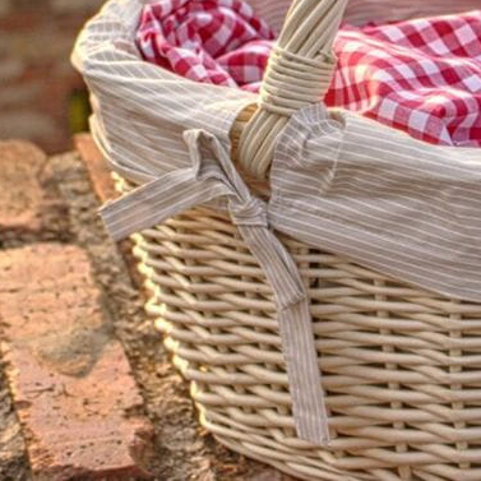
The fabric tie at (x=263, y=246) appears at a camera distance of 101.5 centimeters.
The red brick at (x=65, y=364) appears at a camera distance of 117.8 centimeters.
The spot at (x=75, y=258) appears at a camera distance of 131.5 centimeters.
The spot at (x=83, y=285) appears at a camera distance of 127.9 centimeters.
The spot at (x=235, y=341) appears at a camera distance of 106.6 centimeters.
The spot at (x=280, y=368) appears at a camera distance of 106.2 centimeters.
